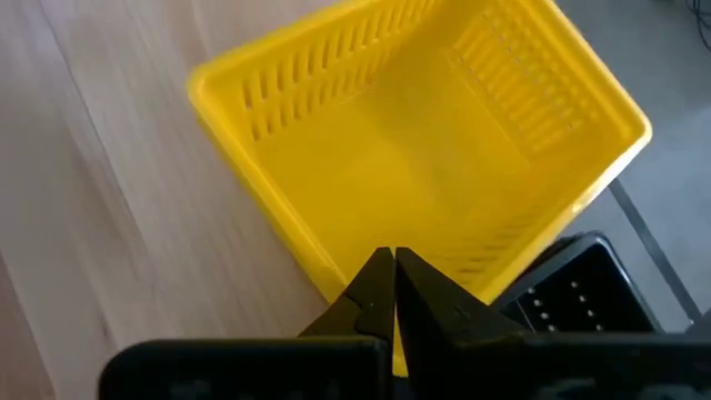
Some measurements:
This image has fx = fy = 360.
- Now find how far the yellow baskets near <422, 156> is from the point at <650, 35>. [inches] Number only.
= 95.3
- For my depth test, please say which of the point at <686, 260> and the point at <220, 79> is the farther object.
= point at <686, 260>
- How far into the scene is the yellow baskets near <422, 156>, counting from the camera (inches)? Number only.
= 13.2
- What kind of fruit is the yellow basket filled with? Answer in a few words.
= None, the basket is empty
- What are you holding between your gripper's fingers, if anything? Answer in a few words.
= Nothing
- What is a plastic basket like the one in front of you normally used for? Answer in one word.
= Storage
